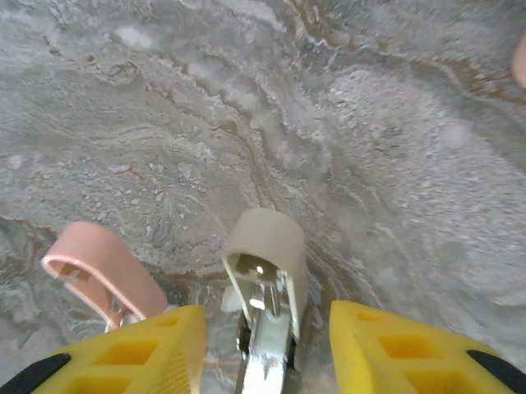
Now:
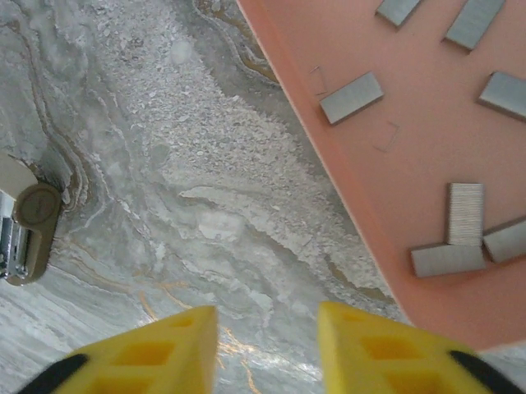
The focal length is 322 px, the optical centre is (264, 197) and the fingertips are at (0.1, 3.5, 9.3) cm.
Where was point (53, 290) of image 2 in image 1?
out of view
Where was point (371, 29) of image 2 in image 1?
out of view
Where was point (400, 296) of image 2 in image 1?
out of view
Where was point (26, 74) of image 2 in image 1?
[247, 175]
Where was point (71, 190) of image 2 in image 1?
[324, 309]
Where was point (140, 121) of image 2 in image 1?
[416, 216]
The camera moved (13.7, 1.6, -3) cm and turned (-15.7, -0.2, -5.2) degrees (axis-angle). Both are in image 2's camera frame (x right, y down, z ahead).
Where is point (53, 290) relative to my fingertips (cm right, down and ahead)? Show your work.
Same point in image 1: out of view, so can't triangulate
Depth by eye: about 19.1 cm
Right of the camera: about -12.7 cm
Down from the camera: about 5.6 cm
Offset = (right, down, depth) - fingertips = (-12.7, 5.6, 19.1) - (0.1, 3.5, 9.3) = (-12.8, 2.1, 9.8) cm
Between the fingers? no
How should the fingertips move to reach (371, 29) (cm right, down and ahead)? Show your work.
Same point in image 1: out of view, so can't triangulate
Depth by eye: about 14.1 cm
Right of the camera = (x - centre x) * depth / focal length = (371 - 264) * 14.1 / 322 = 4.7 cm
Down from the camera = (y - centre y) * depth / focal length = (29 - 197) * 14.1 / 322 = -7.4 cm
Offset = (right, down, depth) - fingertips = (4.7, -7.4, 14.1) - (0.1, 3.5, 9.3) = (4.6, -10.9, 4.8) cm
Between the fingers? no
